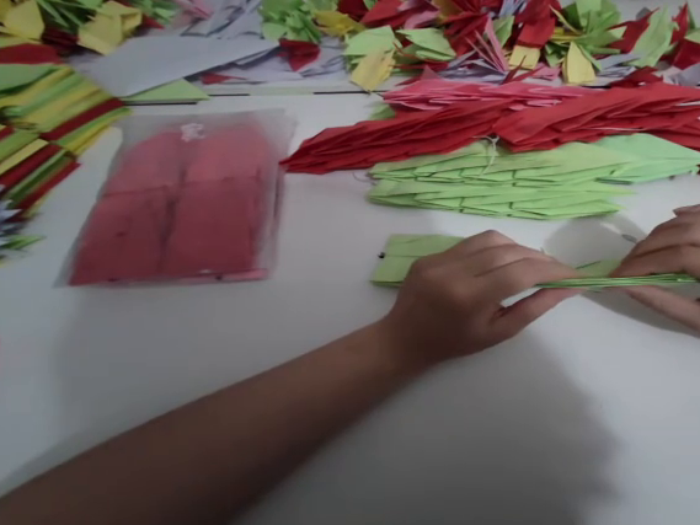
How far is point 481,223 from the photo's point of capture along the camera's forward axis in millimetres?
315

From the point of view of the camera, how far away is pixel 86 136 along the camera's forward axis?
527mm

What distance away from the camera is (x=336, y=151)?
36.0 centimetres

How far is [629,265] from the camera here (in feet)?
0.607

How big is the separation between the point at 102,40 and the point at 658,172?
693mm

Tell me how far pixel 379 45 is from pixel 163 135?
0.249 metres

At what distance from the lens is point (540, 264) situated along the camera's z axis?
0.197 meters

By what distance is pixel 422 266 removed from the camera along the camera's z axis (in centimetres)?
22.7

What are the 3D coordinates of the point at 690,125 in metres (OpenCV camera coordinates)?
(0.305, -0.171, 0.275)

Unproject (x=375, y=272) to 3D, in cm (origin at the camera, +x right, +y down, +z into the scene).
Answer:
(1.9, 1.0, 31.1)

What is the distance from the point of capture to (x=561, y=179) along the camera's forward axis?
27.6cm

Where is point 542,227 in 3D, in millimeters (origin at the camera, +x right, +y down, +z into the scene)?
(157, -39, 298)

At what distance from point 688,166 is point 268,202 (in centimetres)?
36.9

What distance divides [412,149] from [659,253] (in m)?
0.232

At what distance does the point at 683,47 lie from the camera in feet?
1.115

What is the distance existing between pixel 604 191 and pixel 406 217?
6.85 inches

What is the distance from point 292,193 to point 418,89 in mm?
171

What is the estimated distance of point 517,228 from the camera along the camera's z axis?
0.305 metres
